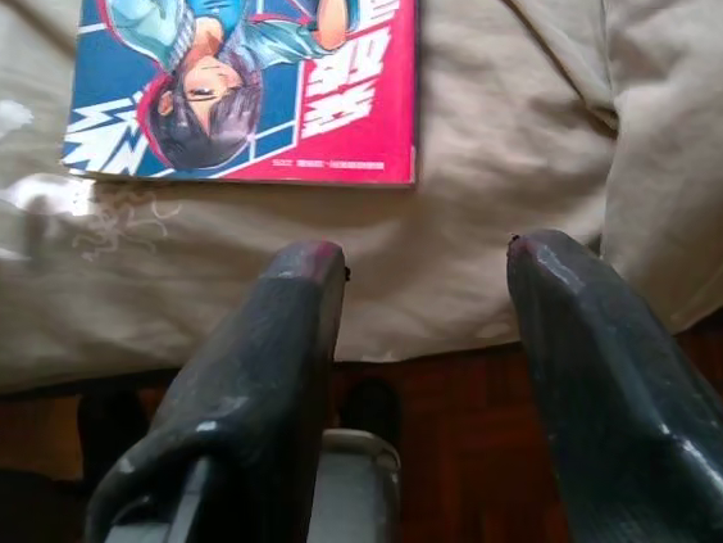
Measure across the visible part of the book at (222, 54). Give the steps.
Real span ≈ 14.9 cm
Endpoints: (77, 53), (414, 56)
Span in the image = sqrt((414 - 77)^2 + (56 - 53)^2) = 337 px
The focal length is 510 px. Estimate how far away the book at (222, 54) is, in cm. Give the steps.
Distance from the camera = focal length * real span / span in the image = 510 * 14.9 / 337 = 22.5 cm
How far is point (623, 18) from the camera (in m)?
0.201
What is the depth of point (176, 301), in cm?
25.1
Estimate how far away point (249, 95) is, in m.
0.232
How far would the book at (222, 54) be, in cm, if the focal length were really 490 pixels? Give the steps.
Distance from the camera = focal length * real span / span in the image = 490 * 14.9 / 337 = 21.7 cm
